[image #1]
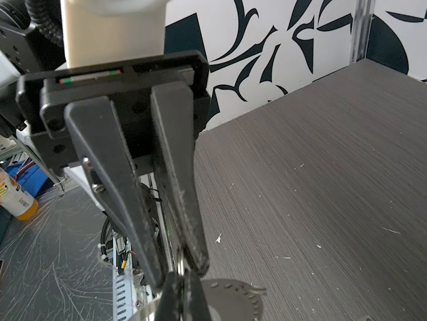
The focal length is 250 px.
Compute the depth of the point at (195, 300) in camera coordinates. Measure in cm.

7.9 cm

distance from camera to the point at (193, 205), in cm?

10.8 cm

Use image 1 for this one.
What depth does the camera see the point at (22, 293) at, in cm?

51.3 cm

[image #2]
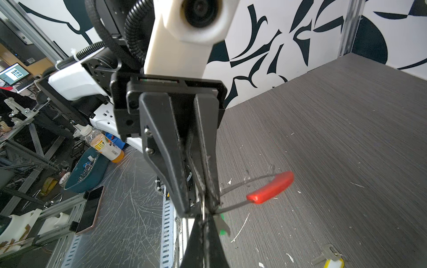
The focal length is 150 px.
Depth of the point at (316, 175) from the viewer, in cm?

37.8 cm

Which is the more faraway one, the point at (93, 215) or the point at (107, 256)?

The point at (93, 215)

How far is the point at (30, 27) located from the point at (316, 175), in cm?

91.0 cm

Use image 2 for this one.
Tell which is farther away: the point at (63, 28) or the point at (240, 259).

The point at (63, 28)

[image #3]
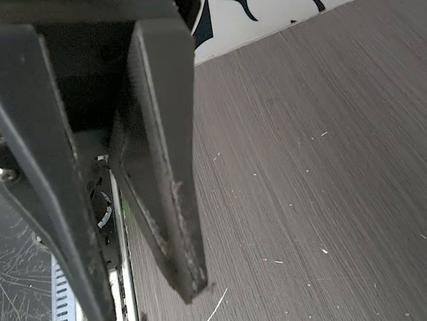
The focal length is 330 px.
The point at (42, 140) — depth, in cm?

8.7 cm

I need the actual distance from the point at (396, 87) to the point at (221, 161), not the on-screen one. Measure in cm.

28.3 cm

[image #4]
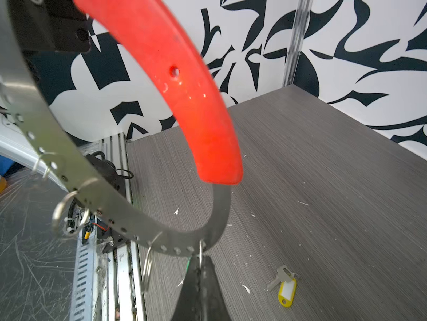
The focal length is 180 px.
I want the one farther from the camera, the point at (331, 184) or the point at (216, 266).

The point at (331, 184)

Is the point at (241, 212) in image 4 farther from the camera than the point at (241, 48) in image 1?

No

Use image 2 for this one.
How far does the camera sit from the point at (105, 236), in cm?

49.8 cm

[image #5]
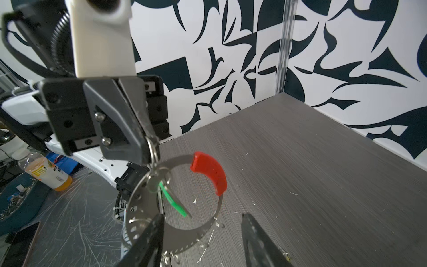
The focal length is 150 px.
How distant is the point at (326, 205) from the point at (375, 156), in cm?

24.2 cm

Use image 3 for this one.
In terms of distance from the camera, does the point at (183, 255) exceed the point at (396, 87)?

No

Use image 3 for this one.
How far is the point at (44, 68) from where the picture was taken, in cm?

9.1 cm

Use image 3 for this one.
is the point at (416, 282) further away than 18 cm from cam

Yes

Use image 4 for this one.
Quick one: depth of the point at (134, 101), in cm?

60.9 cm

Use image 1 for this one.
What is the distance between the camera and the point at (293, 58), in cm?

78.4 cm

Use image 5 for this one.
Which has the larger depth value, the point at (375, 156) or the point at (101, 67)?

The point at (375, 156)

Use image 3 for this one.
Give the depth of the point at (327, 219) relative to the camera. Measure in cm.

48.2 cm

